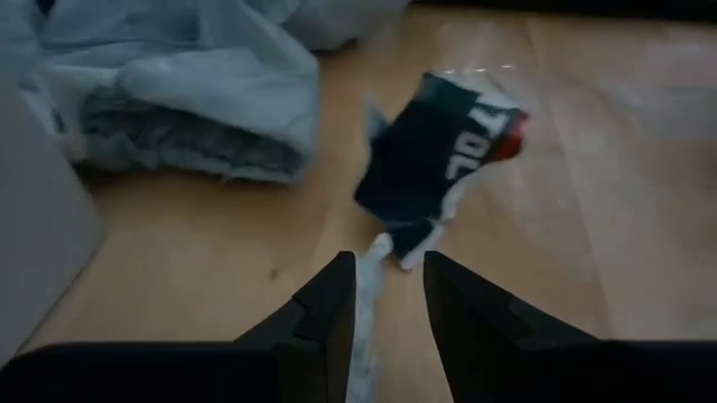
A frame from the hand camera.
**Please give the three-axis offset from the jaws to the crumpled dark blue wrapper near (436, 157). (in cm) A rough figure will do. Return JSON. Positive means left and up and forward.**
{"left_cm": -3, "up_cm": 2, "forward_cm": 7}

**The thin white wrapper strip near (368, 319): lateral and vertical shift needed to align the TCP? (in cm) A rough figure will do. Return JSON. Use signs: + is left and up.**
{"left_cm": 1, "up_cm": -3}

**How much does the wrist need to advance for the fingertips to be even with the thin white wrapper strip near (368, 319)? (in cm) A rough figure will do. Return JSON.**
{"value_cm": 2}

